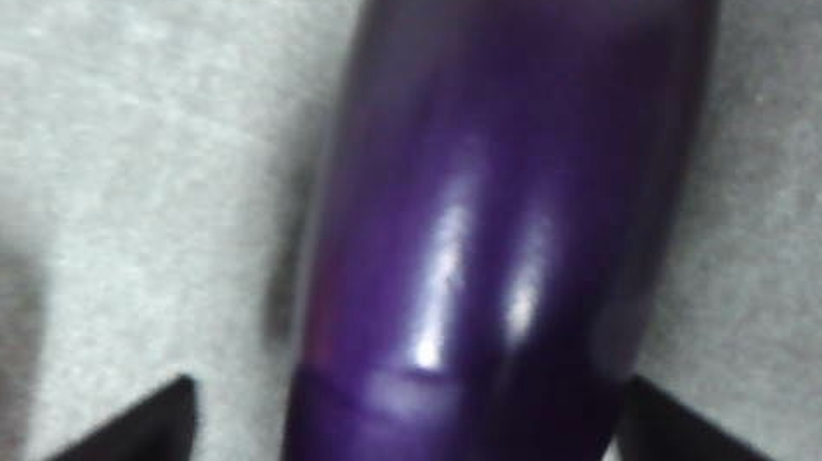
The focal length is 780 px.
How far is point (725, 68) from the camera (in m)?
0.12
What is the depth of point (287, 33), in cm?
13.0
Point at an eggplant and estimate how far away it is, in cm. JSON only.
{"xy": [510, 229], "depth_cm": 8.1}
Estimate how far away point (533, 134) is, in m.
0.08
